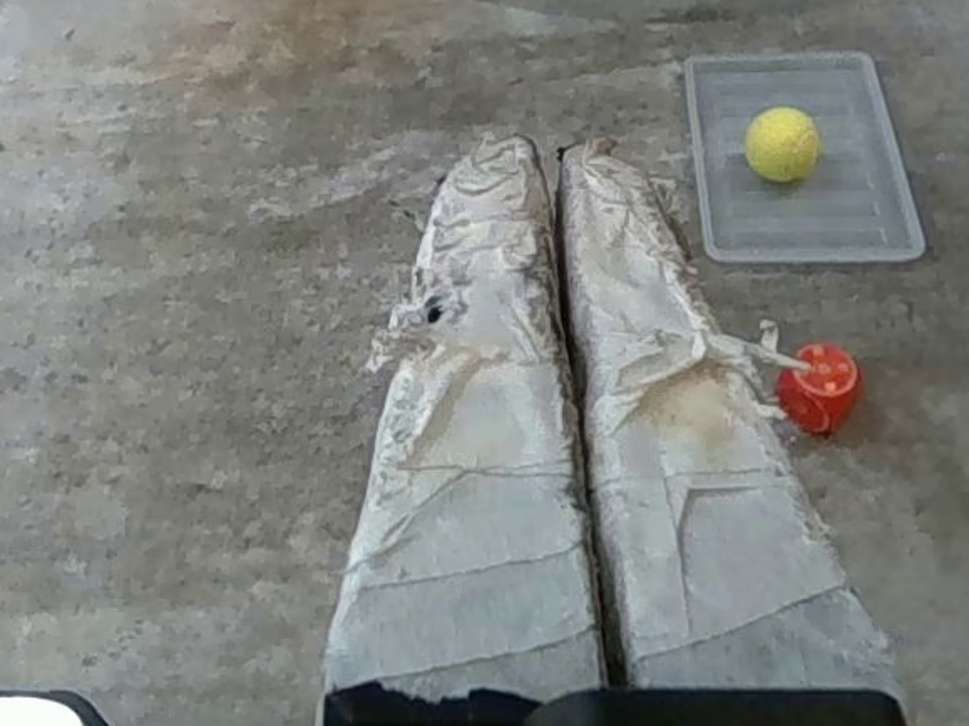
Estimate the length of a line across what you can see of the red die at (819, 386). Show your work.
Physical size ≈ 6.5 cm
Endpoints: (791, 423), (846, 352)
Apparent size = √((846 − 791)² + (423 − 352)²) = 90 px
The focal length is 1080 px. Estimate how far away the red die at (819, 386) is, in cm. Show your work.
Depth = focal length × physical size / apparent size = 1080 × 6.5 / 90 = 78.0 cm
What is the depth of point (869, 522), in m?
0.762
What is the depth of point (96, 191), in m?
1.059
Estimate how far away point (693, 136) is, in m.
1.029
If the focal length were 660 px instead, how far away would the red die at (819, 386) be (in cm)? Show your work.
Depth = focal length × physical size / apparent size = 660 × 6.5 / 90 = 47.7 cm
